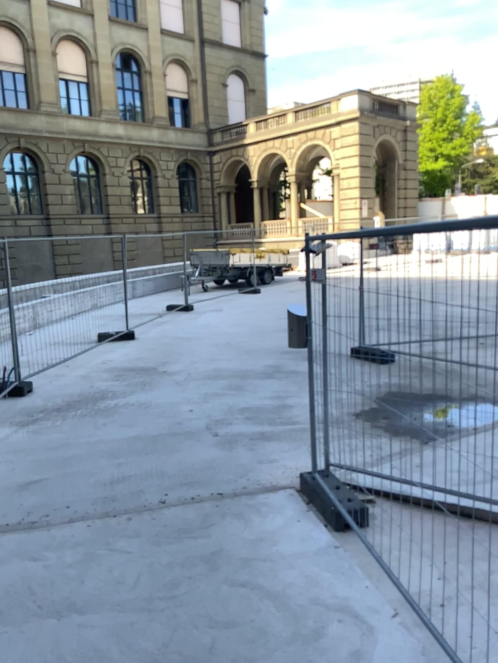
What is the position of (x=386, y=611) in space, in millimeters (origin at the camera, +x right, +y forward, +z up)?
(646, 2543, -1339)

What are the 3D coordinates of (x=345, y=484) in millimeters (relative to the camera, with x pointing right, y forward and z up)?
(762, 4285, -1259)

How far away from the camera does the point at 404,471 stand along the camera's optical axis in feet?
14.4

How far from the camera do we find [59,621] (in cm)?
263

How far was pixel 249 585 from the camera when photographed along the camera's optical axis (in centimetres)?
285

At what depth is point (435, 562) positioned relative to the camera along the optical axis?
324 centimetres

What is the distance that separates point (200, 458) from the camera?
4996mm

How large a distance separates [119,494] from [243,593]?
176 cm

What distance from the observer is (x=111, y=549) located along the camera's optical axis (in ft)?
11.0

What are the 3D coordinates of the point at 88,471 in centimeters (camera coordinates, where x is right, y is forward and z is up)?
(-140, 477, -129)

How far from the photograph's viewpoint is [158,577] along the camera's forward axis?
2.99m

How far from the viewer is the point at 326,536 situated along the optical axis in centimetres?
341

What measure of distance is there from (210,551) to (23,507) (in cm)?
166

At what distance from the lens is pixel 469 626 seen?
2.67 m
